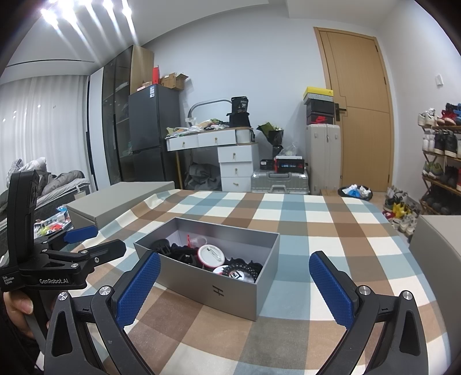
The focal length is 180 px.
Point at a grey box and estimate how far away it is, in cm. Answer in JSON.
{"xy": [241, 298], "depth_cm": 15.8}
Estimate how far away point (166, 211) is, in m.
0.501
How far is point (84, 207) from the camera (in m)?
0.457
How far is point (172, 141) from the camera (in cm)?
181.1
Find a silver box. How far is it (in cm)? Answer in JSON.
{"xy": [264, 181], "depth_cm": 142.5}
